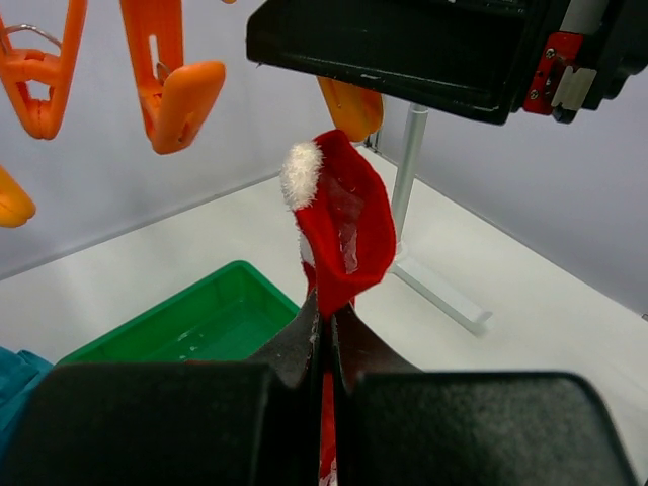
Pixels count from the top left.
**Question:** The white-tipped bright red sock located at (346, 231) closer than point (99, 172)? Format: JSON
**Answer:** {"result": true}

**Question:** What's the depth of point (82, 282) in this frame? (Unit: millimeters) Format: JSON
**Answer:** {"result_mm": 575}

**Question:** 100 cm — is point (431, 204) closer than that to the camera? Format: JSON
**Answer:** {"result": true}

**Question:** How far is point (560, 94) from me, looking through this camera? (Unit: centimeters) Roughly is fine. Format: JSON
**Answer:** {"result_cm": 9}

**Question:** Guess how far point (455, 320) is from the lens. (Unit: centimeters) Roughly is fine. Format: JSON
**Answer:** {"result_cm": 55}

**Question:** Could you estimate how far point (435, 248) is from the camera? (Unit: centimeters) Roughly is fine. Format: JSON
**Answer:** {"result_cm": 66}

